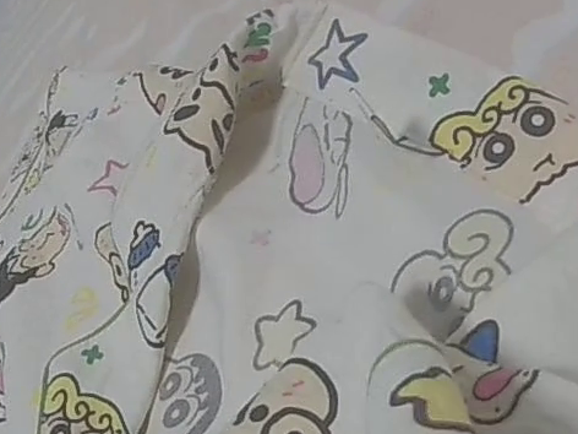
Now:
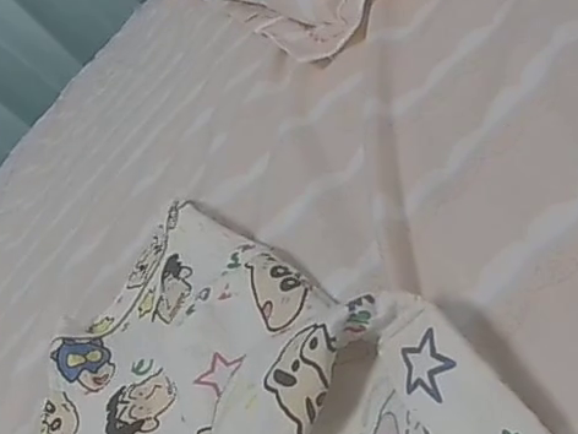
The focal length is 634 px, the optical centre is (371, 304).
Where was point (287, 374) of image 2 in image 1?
[187, 107]
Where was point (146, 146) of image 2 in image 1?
[20, 74]
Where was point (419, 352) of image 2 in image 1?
[327, 47]
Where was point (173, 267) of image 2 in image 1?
[57, 123]
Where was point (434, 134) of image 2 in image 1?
out of view
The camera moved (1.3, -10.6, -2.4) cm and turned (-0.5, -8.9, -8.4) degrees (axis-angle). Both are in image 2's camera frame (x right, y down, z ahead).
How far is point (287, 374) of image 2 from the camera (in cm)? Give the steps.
In image 1: (187, 107)
Lens distortion: too large to triangulate
Depth ≈ 24.8 cm
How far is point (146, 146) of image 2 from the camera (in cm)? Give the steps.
In image 1: (20, 74)
Lens distortion: too large to triangulate
Depth ≈ 59.9 cm
